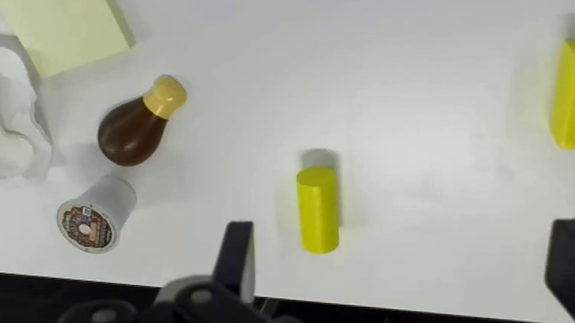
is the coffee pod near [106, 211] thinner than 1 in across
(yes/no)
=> No
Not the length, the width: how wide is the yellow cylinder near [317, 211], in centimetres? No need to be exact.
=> 3
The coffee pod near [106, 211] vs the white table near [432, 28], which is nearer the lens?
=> white table
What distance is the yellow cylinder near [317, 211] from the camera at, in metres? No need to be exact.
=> 0.39
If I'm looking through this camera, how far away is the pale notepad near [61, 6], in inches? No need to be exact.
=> 14
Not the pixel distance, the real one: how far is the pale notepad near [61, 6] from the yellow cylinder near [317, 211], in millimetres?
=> 220
